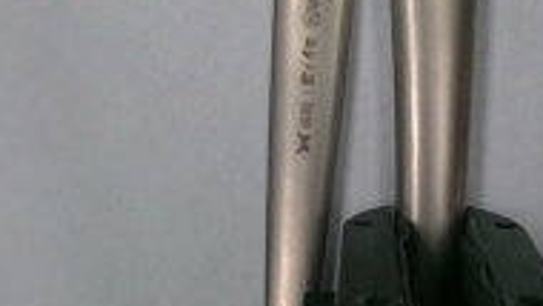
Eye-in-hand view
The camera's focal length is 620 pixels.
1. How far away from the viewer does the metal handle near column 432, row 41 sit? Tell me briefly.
0.081 metres, roughly.
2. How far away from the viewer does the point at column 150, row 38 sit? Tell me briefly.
0.111 metres, roughly.
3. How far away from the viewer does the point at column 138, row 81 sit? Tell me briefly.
0.112 metres, roughly.
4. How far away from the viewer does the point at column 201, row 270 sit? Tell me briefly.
0.111 metres, roughly.
